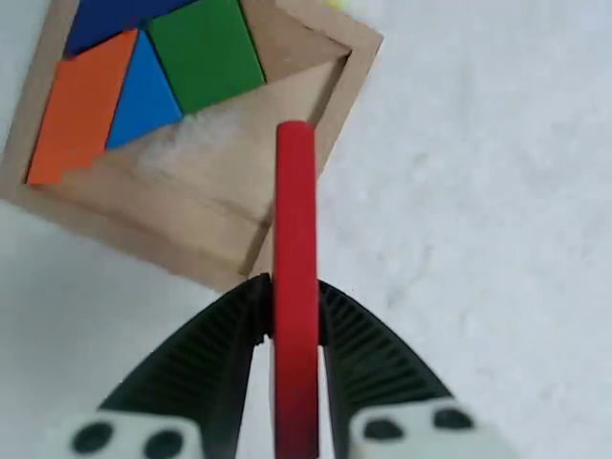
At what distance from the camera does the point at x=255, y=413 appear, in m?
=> 0.215 metres from the camera.
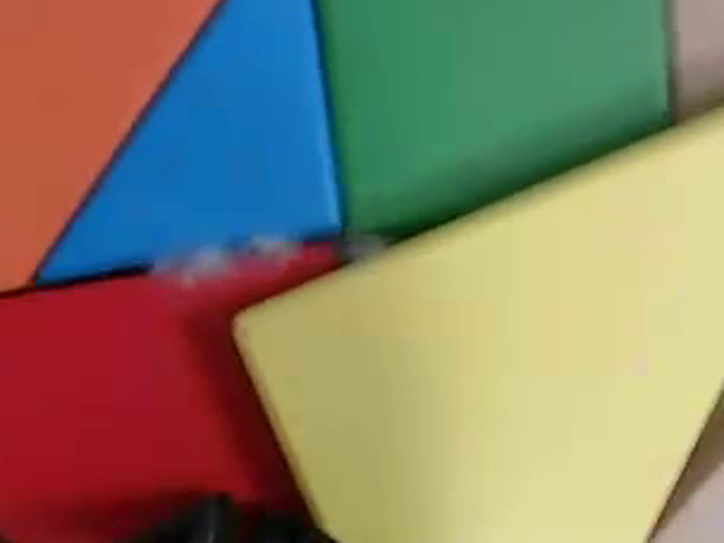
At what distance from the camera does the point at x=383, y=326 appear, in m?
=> 0.117 metres from the camera.
